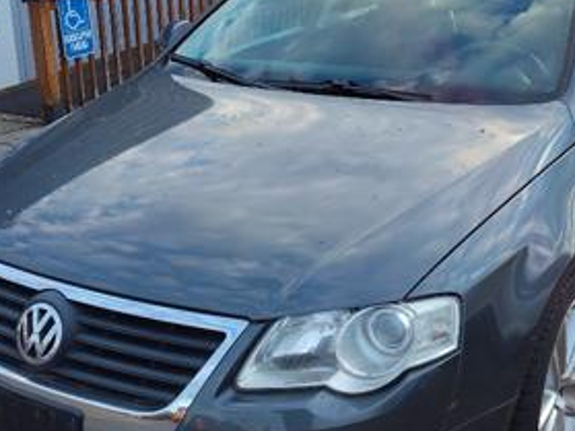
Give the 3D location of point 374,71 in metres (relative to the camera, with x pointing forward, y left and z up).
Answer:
(3.26, -0.30, 0.50)

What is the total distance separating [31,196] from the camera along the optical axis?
2.64 m

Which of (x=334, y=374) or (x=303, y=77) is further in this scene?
(x=303, y=77)

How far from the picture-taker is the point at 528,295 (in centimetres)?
236

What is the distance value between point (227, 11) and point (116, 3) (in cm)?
378

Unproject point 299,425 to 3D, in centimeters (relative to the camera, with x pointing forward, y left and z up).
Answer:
(203, -3, -45)

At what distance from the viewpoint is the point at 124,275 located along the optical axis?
2.21m

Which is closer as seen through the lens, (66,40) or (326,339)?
(326,339)

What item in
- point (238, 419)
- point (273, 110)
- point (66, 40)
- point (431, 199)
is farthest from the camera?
point (66, 40)

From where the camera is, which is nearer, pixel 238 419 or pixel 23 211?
pixel 238 419

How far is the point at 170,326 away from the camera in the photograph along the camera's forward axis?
2118 millimetres

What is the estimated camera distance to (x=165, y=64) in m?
3.72

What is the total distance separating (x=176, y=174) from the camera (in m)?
2.65

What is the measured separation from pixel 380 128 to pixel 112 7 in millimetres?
4851

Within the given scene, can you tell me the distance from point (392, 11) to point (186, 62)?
82 centimetres

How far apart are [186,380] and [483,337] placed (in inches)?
27.5

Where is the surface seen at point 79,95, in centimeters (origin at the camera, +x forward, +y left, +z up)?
(707, 157, 90)

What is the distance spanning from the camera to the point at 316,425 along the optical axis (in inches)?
80.0

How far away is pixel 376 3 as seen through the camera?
354 centimetres

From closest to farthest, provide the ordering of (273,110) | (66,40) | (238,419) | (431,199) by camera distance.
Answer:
(238,419) → (431,199) → (273,110) → (66,40)

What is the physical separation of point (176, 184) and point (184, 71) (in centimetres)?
112

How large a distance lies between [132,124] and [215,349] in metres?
1.21

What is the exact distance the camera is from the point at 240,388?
2.05 metres
